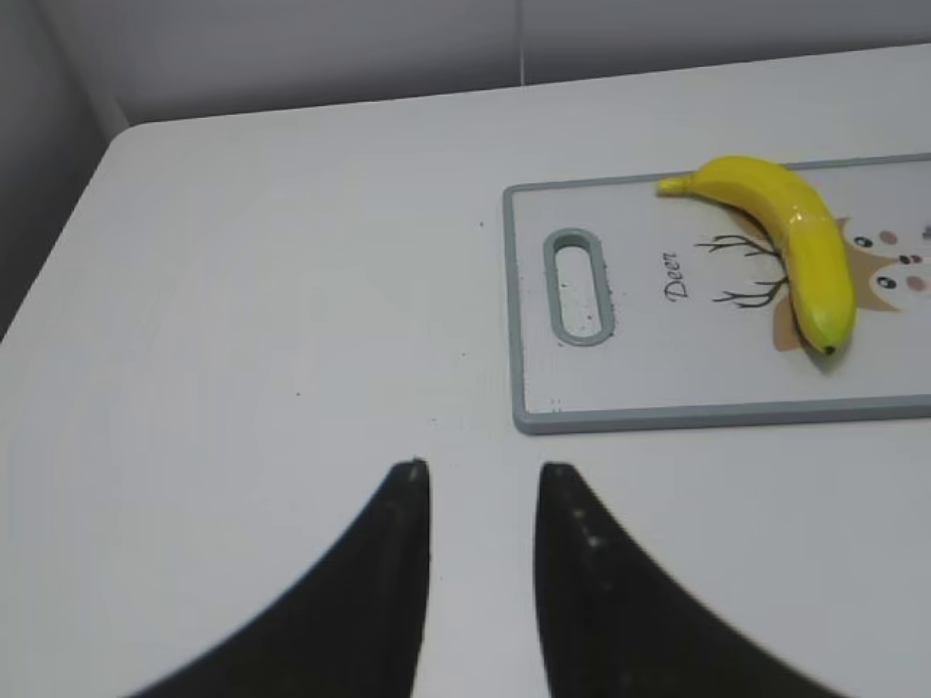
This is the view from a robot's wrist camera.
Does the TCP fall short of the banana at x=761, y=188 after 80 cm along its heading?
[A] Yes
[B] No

B

